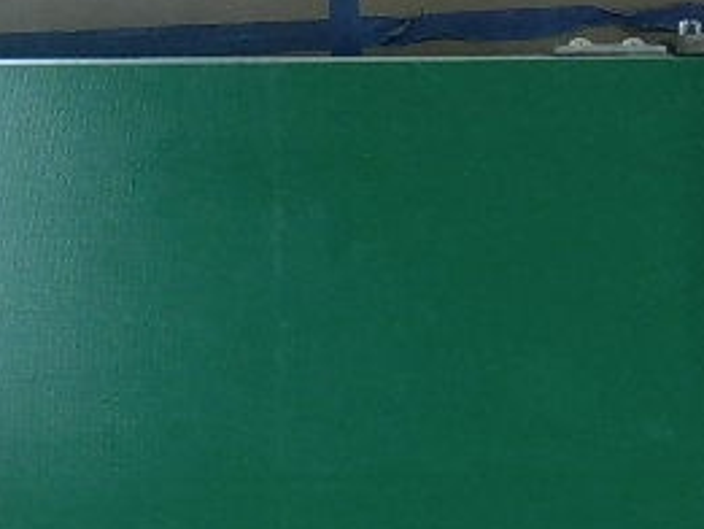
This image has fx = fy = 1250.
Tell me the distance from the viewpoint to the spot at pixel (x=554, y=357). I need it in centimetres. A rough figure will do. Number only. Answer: 36
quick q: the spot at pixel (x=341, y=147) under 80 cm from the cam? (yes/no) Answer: yes
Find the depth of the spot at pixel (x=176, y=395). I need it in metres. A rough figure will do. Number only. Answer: 0.36
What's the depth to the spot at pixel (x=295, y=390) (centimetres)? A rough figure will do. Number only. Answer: 36
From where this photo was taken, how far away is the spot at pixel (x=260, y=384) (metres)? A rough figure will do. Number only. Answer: 0.36
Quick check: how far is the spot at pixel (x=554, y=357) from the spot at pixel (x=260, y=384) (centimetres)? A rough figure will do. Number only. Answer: 8
